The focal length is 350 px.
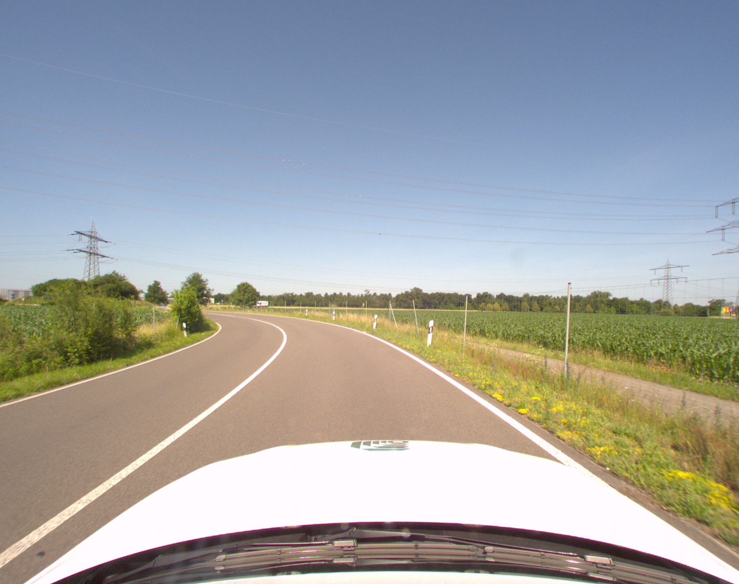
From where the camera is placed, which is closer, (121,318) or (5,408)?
(5,408)

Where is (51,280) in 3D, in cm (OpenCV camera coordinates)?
(-7108, -239, 8073)

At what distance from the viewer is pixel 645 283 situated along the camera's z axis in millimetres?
4883

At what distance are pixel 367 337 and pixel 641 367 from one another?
1084cm

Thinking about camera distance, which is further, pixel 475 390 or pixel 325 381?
pixel 325 381

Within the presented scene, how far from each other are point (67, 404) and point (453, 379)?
7.16m

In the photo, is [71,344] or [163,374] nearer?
[163,374]

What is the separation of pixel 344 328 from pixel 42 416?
18.5m

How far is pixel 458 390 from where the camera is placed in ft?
20.7

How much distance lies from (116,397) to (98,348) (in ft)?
20.3

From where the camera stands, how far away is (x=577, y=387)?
592 centimetres

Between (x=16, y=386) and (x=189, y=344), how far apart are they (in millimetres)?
9632

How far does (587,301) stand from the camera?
19.8 feet

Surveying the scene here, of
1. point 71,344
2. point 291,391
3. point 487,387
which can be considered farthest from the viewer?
point 71,344

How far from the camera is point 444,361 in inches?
358

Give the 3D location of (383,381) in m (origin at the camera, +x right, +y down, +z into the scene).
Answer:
(0.29, 1.84, 7.30)

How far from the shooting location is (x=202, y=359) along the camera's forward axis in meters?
12.0

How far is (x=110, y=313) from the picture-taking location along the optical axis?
41.8ft

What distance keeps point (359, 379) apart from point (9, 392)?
7.18 m

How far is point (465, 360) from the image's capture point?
9461 mm

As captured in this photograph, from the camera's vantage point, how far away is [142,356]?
489 inches

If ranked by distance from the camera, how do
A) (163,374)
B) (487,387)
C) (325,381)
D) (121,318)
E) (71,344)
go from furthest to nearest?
(121,318) > (71,344) > (163,374) > (325,381) > (487,387)

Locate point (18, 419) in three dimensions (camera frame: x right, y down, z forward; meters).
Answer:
(-5.51, 1.98, 5.59)
